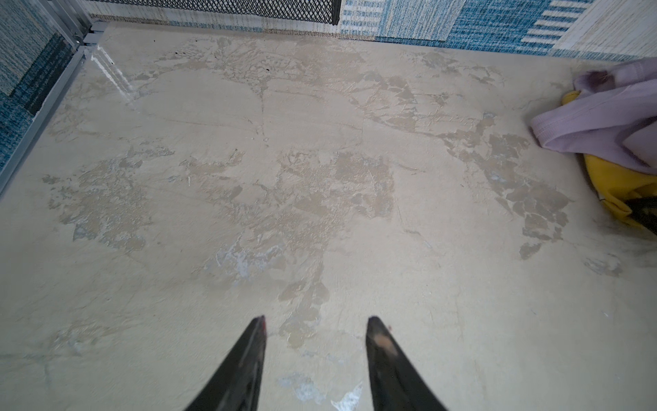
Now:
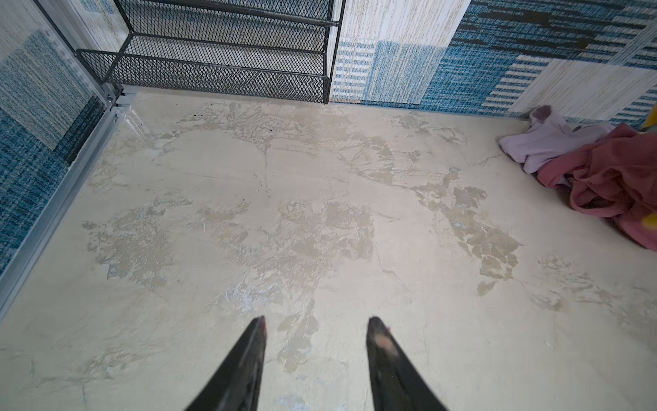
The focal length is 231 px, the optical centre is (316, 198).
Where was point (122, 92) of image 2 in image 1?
[91, 30]
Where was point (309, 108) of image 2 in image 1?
[314, 44]
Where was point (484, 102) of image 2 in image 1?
[524, 36]
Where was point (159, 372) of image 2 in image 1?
[137, 348]
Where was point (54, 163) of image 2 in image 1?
[12, 111]
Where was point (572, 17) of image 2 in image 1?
out of view
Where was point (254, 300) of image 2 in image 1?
[250, 264]
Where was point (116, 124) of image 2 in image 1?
[83, 65]
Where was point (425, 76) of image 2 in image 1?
[456, 0]
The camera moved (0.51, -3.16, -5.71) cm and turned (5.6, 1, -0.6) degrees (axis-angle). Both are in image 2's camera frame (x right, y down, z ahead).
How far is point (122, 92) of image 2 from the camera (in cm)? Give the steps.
Match in image 1: (91, 30)
Lens distortion: small, but non-square pixels can throw off triangulation
Depth ≈ 45.6 cm
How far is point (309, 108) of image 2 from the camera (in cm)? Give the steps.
Match in image 1: (314, 44)
Lens distortion: small, but non-square pixels can throw off triangulation
Depth ≈ 46.0 cm
